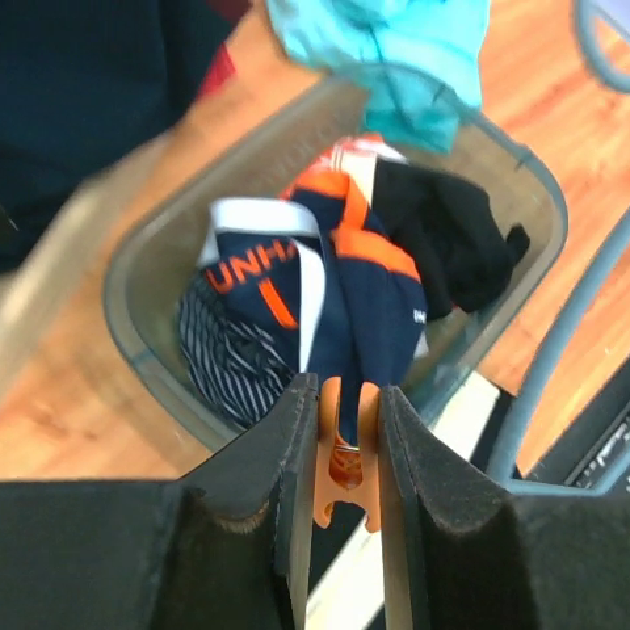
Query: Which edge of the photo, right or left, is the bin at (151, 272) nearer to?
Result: left
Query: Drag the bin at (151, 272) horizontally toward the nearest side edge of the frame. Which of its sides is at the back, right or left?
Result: right
